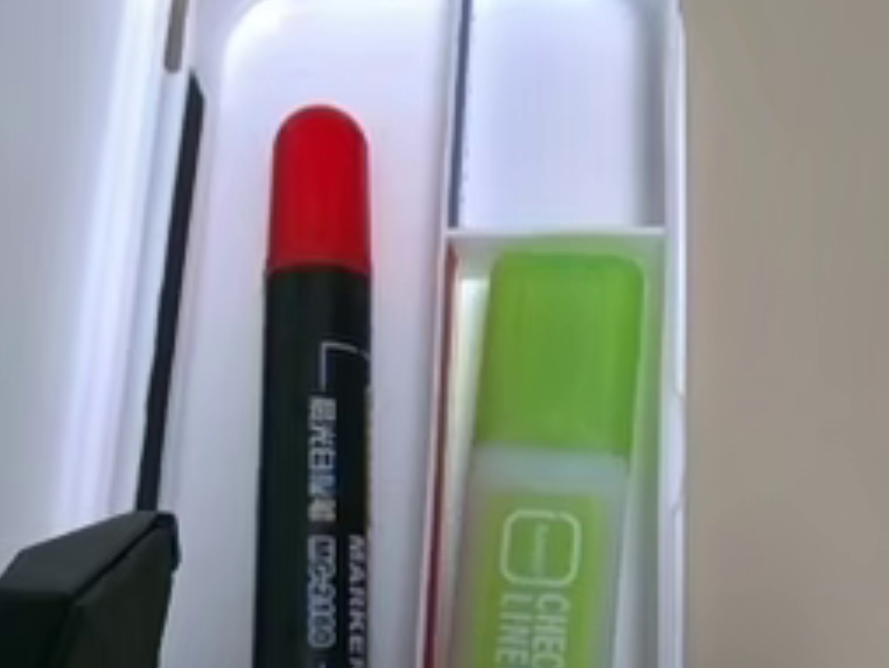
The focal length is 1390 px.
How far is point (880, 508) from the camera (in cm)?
21.8
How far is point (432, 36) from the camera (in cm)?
24.6
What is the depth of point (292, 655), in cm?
20.6
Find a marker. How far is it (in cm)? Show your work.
Pixel: (309, 638)
Endpoints: (260, 484), (365, 484)
Size in the image = 365 − 260 = 105 px
Actual size ≈ 1.6 cm
Depth = focal length × actual size ÷ size in the image = 1390 × 1.6 ÷ 105 = 21.2 cm
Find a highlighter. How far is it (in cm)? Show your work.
Pixel: (565, 316)
Endpoints: (454, 598), (614, 614)
Size in the image = √((614 − 454)² + (614 − 598)²) = 161 px
Actual size ≈ 2.4 cm
Depth = focal length × actual size ÷ size in the image = 1390 × 2.4 ÷ 161 = 20.7 cm
